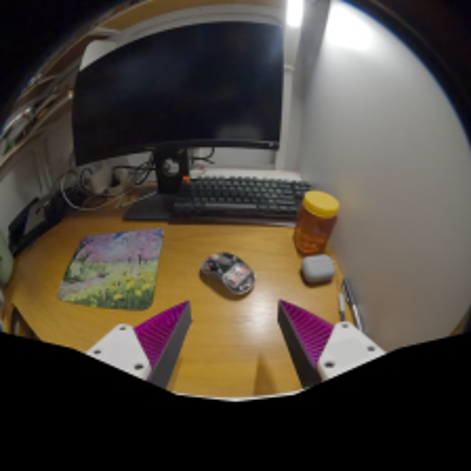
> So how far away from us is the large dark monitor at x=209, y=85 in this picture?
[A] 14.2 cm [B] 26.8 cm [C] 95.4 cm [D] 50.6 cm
[B]
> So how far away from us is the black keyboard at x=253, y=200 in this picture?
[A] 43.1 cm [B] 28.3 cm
[A]
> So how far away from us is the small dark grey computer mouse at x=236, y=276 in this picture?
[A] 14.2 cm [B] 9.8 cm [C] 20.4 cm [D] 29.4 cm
[D]
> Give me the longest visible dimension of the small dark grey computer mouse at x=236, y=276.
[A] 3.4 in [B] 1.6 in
[A]
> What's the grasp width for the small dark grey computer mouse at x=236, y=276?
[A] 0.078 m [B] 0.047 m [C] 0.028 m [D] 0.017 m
[B]
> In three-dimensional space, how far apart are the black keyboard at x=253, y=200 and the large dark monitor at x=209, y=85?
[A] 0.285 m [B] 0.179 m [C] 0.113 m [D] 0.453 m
[A]
